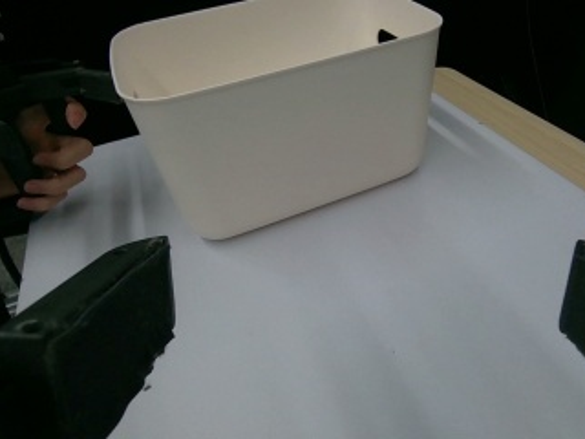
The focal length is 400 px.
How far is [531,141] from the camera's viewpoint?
0.430 m

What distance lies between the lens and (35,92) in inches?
13.87

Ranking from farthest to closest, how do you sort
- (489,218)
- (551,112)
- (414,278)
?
1. (551,112)
2. (489,218)
3. (414,278)

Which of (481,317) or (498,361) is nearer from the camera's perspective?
(498,361)

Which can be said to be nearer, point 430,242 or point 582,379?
point 582,379

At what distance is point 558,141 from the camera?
428 millimetres

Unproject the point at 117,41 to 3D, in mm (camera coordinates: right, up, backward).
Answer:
(-156, 161, -371)

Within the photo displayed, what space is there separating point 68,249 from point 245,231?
17.7 centimetres

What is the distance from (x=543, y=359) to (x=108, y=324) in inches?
10.80

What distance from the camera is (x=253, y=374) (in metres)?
0.276

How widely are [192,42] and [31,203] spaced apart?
218 millimetres

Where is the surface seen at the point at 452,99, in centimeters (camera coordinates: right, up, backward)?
(22.0, 16.5, -52.8)

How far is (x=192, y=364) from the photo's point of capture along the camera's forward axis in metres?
0.289

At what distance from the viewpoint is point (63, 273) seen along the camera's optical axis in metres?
0.378

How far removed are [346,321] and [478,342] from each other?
0.093m

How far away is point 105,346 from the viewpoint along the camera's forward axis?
0.217ft

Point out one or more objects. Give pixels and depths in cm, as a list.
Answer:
- bin [278, 110]: 29.5 cm

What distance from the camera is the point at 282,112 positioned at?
0.976ft
